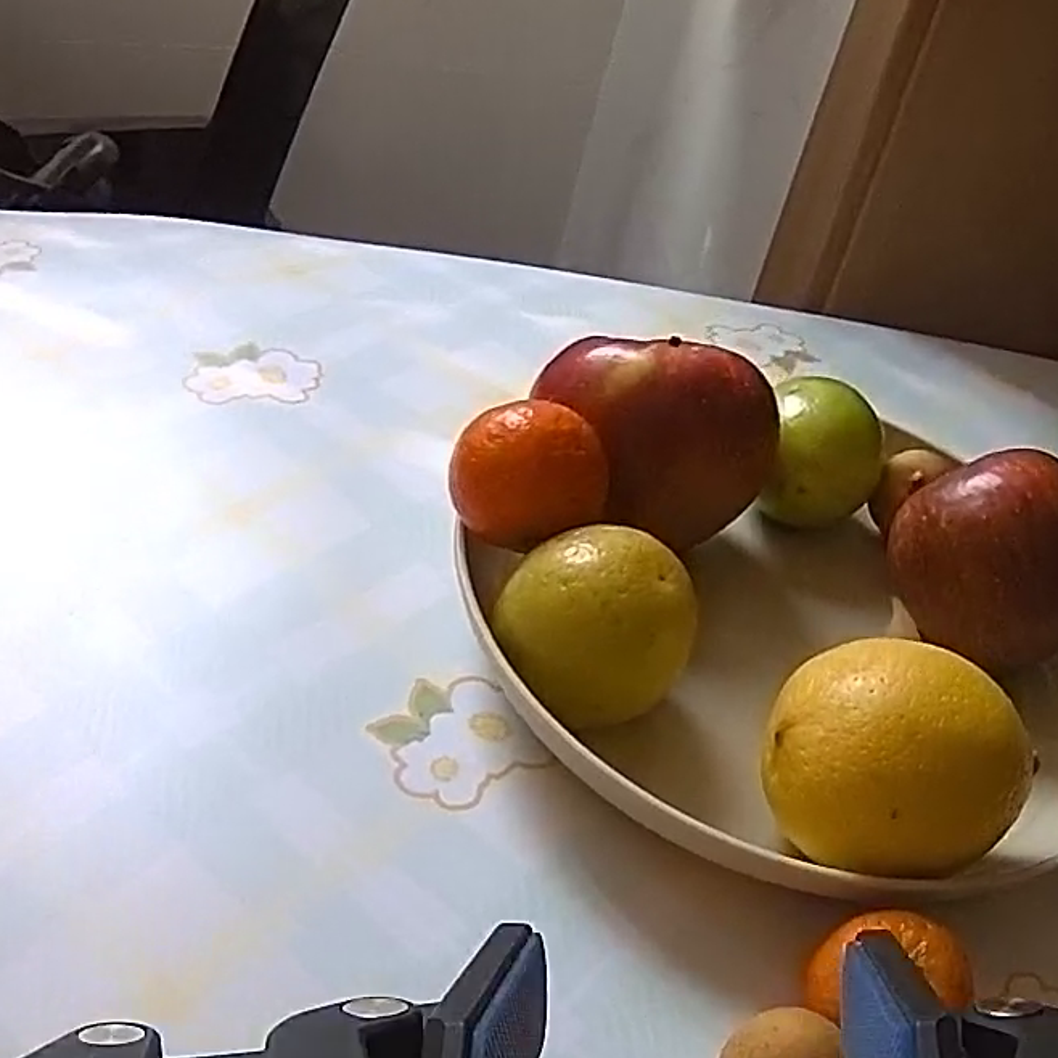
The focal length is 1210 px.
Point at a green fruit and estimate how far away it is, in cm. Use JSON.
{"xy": [832, 434], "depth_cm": 34.7}
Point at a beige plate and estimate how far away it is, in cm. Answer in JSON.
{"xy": [777, 594], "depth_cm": 34.7}
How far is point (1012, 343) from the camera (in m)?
0.576
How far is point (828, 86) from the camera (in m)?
0.521
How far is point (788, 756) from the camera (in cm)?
25.6
